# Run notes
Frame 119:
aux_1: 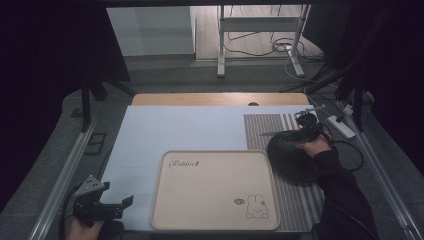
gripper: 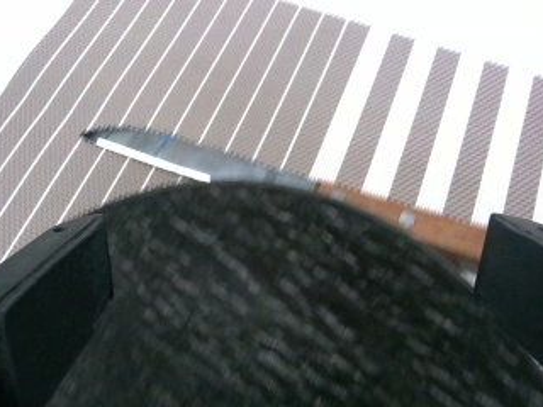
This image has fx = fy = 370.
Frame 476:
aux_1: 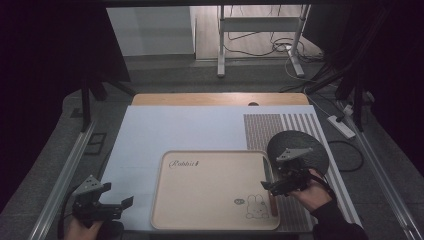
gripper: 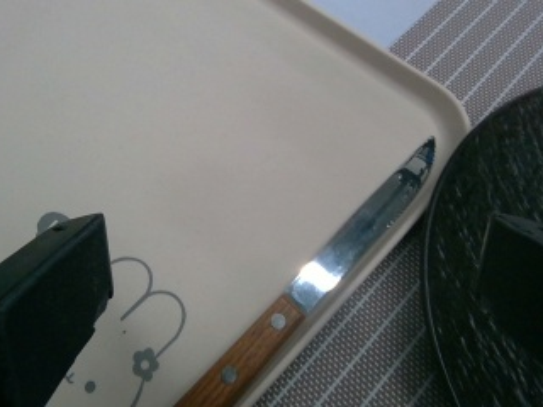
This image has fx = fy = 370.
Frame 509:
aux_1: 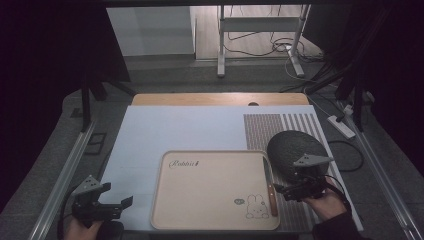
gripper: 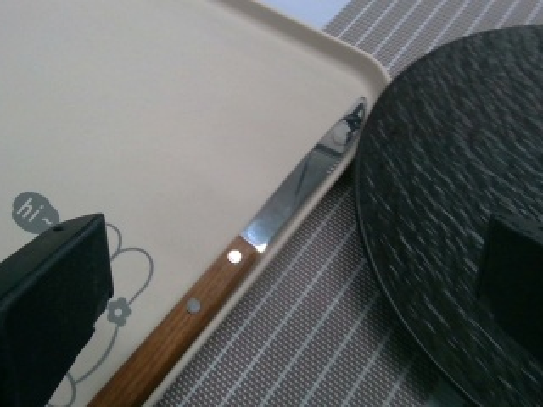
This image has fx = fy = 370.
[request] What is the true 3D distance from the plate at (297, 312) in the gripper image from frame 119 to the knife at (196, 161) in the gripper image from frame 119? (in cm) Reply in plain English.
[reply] The estimated distance from the knife at (196, 161) in the gripper image from frame 119 to the plate at (297, 312) in the gripper image from frame 119 is 7.6 centimetres.
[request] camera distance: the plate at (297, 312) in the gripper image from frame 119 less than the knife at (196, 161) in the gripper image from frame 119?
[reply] Yes.
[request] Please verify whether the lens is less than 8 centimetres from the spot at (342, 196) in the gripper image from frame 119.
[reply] No.
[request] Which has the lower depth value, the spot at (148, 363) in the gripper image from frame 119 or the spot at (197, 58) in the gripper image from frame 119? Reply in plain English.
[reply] When the spot at (148, 363) in the gripper image from frame 119 and the spot at (197, 58) in the gripper image from frame 119 are compared by distance to the camera, the closer is the spot at (148, 363) in the gripper image from frame 119.
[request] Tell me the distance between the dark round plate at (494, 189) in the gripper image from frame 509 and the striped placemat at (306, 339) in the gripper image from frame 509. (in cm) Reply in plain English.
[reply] The distance separating the dark round plate at (494, 189) in the gripper image from frame 509 and the striped placemat at (306, 339) in the gripper image from frame 509 is roughly 11.0 centimetres.
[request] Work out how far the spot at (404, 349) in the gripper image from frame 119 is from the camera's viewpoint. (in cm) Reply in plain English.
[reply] Measured from the camera, the spot at (404, 349) in the gripper image from frame 119 is 12.0 centimetres away.
